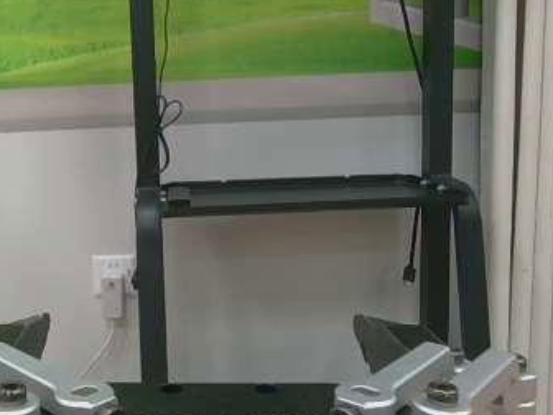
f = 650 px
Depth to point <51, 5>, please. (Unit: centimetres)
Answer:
Roughly 116.9 centimetres.
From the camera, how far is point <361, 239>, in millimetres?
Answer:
Roughly 1334 millimetres.
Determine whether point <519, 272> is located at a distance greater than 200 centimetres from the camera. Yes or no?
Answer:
No.
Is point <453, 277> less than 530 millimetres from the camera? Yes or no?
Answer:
No.
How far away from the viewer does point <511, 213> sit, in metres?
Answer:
Roughly 1.219 metres.
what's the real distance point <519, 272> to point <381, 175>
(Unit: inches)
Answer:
Roughly 11.5 inches.
